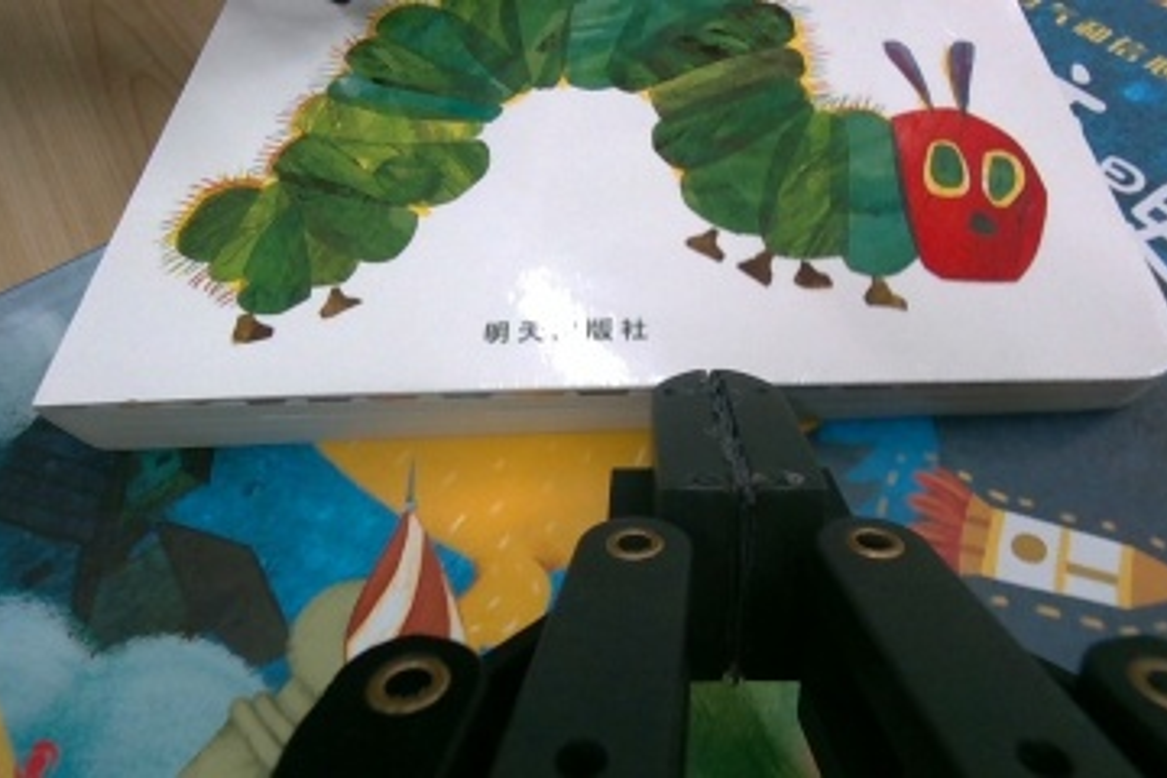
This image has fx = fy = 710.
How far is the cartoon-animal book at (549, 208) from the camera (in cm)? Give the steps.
Real size ≈ 15.9 cm
Edge pixels: (120, 226), (1102, 186)
Size in the image = sqrt((1102 - 120)^2 + (226 - 186)^2) = 983 px
Depth = focal length * real size / size in the image = 710 * 15.9 / 983 = 11.5 cm
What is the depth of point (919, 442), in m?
0.115
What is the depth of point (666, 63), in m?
0.140
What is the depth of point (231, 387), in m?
0.094
